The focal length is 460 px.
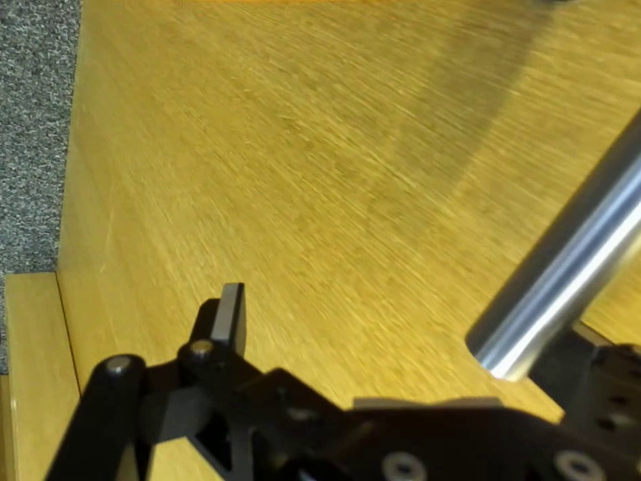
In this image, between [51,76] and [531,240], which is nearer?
[531,240]

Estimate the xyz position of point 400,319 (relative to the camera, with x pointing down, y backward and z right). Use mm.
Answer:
(40, -234, 39)

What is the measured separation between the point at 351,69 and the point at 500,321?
7.06 inches

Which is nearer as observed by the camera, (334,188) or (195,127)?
(334,188)

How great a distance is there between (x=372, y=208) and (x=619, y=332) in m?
0.122

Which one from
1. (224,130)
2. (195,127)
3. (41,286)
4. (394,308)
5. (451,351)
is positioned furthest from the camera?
(41,286)

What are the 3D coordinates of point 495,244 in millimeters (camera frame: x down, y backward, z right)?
(2, -195, 71)

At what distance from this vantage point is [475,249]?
0.662 feet

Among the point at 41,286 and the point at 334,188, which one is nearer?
the point at 334,188

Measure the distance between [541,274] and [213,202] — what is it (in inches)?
12.56

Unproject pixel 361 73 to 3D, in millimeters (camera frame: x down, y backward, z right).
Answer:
(-92, -254, 22)

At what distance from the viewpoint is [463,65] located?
0.206 meters

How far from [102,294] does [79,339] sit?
239 mm

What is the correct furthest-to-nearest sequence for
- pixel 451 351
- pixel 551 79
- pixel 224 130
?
pixel 224 130 → pixel 451 351 → pixel 551 79

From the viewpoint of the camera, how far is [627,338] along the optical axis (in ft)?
0.522

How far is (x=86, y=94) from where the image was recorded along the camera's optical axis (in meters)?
0.822

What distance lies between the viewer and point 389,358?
24.0cm

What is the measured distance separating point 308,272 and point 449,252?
0.347 ft

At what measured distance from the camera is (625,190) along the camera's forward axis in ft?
0.355

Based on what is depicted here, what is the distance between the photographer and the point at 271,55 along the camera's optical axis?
0.323 metres

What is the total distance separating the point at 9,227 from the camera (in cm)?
101.1

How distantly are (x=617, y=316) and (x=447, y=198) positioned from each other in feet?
0.259

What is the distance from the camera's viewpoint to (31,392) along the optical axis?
2.769 ft
